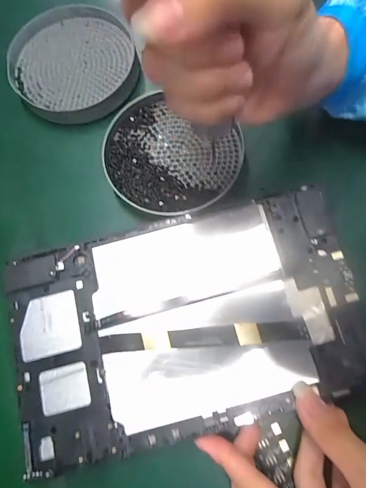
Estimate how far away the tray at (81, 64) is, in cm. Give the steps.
Edges: (6, 64), (140, 65)
Real span ≈ 12.4 cm
Span in the image = sqrt((140 - 6)^2 + (65 - 64)^2) = 134 px
Focal length ≈ 330 px
Depth = focal length * real span / span in the image = 330 * 12.4 / 134 = 30.5 cm
